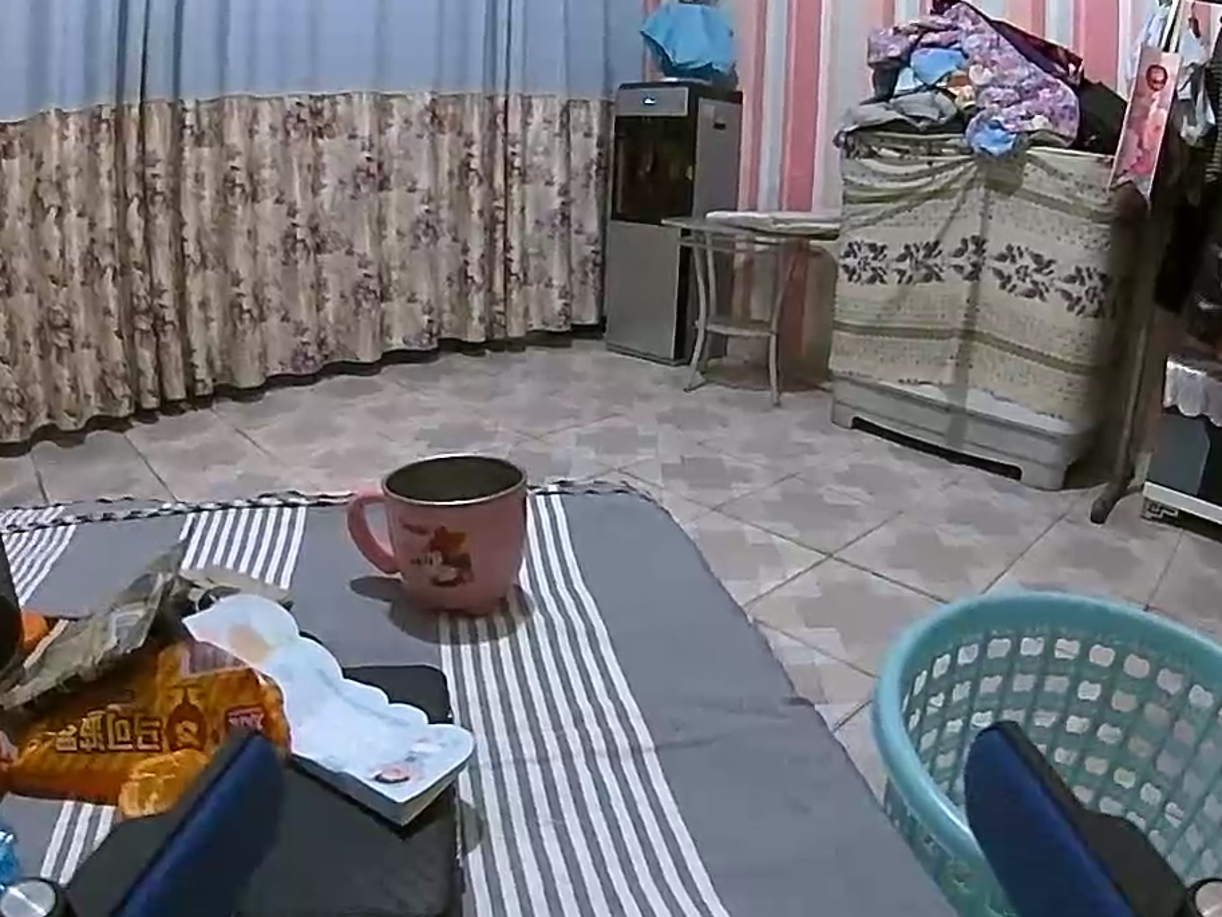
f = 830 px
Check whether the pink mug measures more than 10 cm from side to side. No
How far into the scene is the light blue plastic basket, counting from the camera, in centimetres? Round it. About 42 cm
